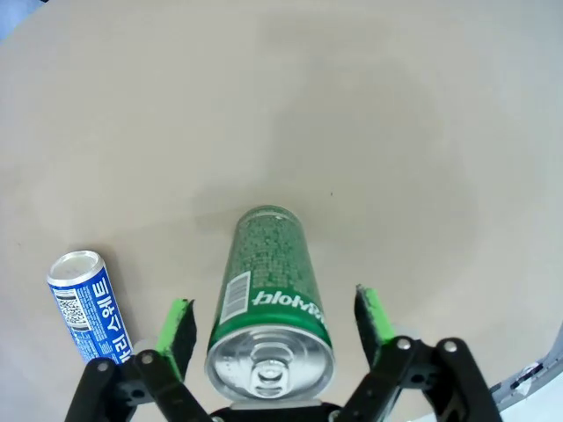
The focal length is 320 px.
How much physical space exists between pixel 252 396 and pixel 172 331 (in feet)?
0.132

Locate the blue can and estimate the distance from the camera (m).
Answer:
[89, 303], 0.204 m

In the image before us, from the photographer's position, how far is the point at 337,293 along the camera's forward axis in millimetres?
263

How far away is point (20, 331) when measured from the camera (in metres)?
0.273

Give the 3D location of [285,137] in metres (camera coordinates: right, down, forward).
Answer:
(0.003, -0.055, 0.211)

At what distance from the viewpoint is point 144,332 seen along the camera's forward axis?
10.69 inches

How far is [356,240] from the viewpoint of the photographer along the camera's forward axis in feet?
0.801

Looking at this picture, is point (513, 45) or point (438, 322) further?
point (438, 322)

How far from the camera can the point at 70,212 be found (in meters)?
0.222

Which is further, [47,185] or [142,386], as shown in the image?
[47,185]

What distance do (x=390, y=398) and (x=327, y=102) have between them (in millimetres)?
182

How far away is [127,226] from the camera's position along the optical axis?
229 millimetres

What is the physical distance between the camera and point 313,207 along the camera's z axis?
0.232 metres

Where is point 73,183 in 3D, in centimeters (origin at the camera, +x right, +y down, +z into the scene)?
(-16.7, -2.8, 21.3)

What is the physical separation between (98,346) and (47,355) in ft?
0.552

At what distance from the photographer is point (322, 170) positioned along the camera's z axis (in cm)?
22.1

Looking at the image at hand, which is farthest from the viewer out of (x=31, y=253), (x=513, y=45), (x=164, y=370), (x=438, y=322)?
(x=438, y=322)

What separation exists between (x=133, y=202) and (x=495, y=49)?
0.319 meters
